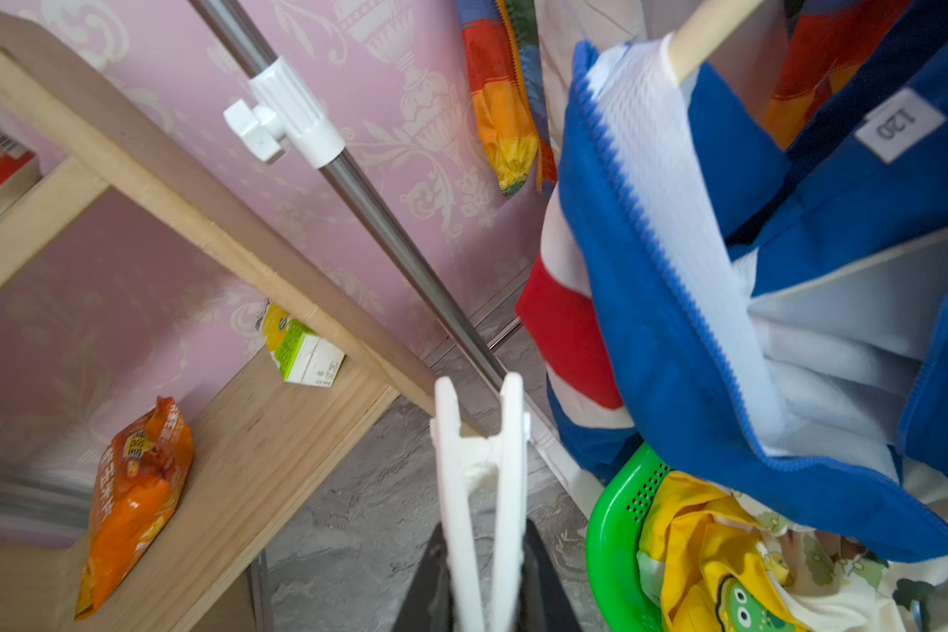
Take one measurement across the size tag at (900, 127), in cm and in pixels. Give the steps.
Actual span: about 1.8 cm
Edges: (883, 103), (913, 144)
Span in pixels = sqrt((913 - 883)^2 + (144 - 103)^2) = 51 px
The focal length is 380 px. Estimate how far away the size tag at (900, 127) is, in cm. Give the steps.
Distance from the camera = focal length * actual span / span in pixels = 380 * 1.8 / 51 = 13.4 cm
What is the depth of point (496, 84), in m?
0.413
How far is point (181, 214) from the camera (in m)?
0.184
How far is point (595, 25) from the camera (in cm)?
33.8
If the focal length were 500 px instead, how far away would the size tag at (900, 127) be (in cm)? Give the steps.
Distance from the camera = focal length * actual span / span in pixels = 500 * 1.8 / 51 = 17.6 cm
